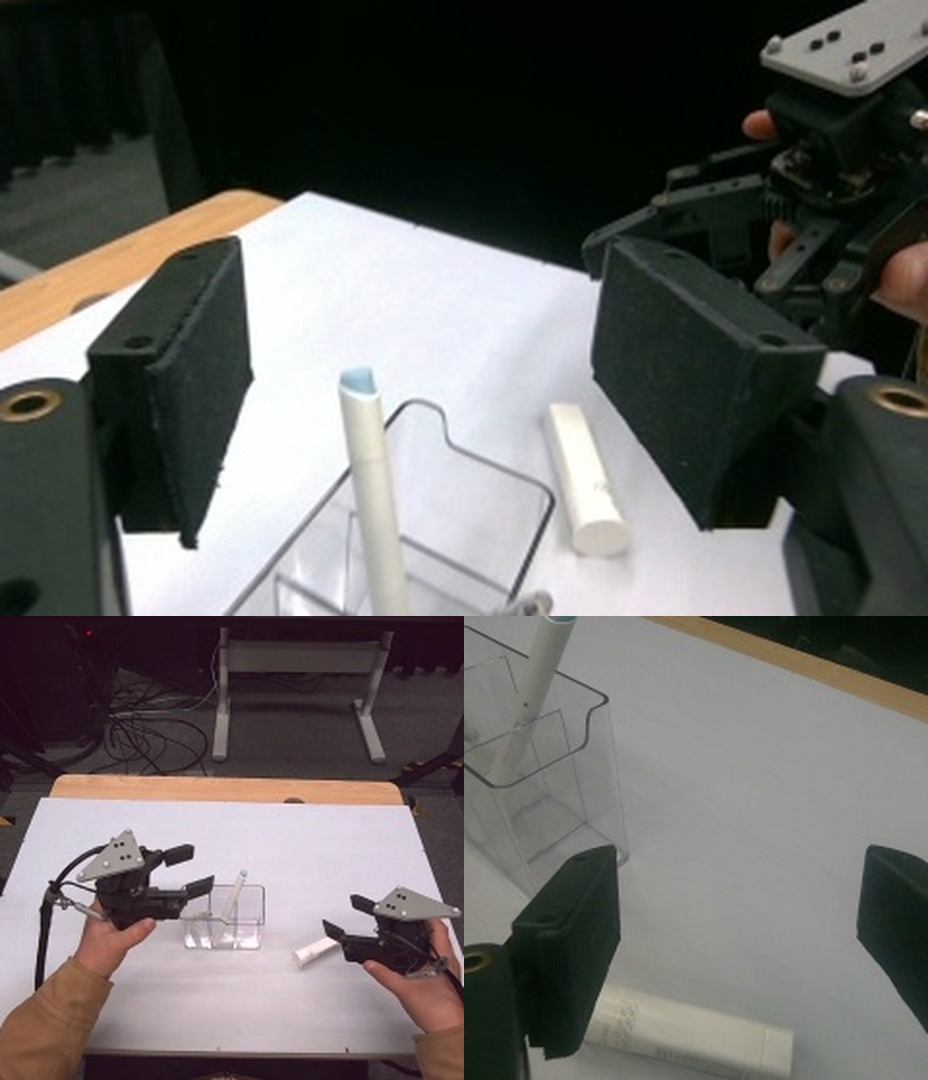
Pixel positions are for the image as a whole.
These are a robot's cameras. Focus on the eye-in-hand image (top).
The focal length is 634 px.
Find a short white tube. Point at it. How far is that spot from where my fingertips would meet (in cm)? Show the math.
Where the fingertips would meet: pixel (433, 321), depth ≈ 11.2 cm
Short white tube: pixel (582, 478), depth ≈ 31.5 cm
Ahead = object depth - fingertip depth = 31.5 - 11.2 = 20.3 cm
Right of the fingertips ≈ 9.3 cm
Down from the fingertips ≈ 8.1 cm
Total distance = sqrt(ahead^2 + right^2 + down^2) = sqrt(20.3^2 + 9.3^2 + 8.1^2) = 23.8 cm
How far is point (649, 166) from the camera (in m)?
0.734
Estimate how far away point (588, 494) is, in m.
0.304
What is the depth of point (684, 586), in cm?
29.1
